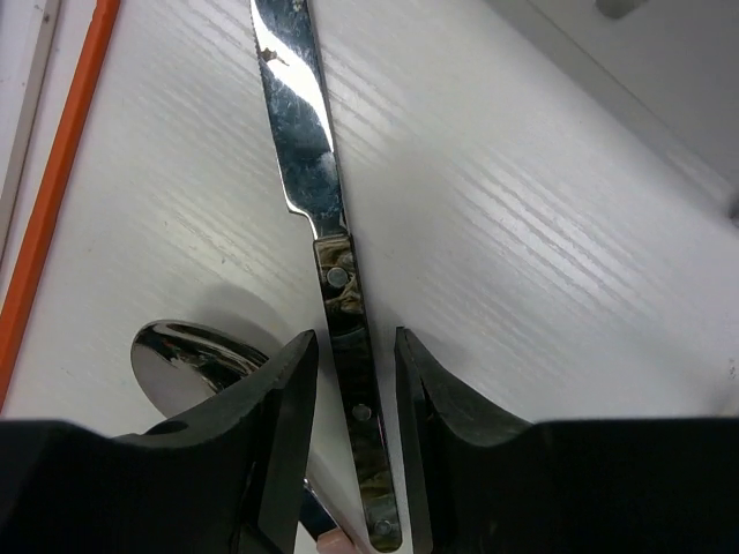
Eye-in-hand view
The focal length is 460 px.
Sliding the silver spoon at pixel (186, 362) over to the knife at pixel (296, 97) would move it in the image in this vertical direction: up.
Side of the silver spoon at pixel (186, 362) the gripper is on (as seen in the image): right
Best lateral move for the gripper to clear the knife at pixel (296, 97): right.
